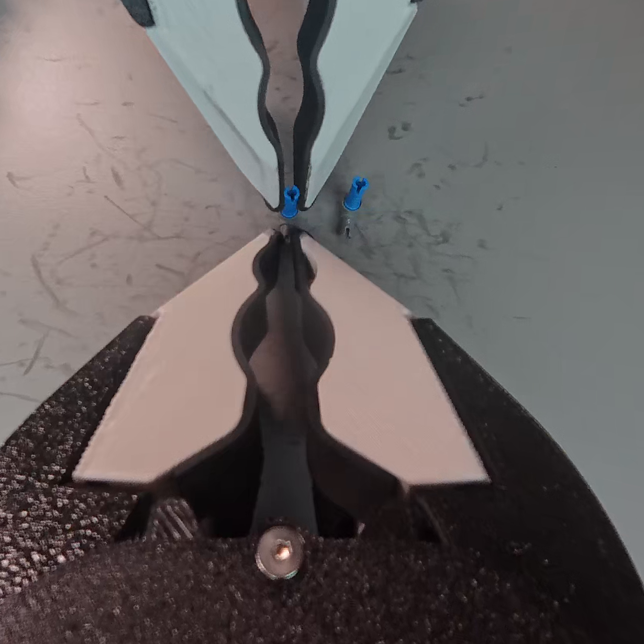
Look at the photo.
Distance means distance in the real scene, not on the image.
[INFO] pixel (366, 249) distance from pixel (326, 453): 10cm
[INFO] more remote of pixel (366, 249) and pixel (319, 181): pixel (366, 249)
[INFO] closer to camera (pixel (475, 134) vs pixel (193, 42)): pixel (193, 42)
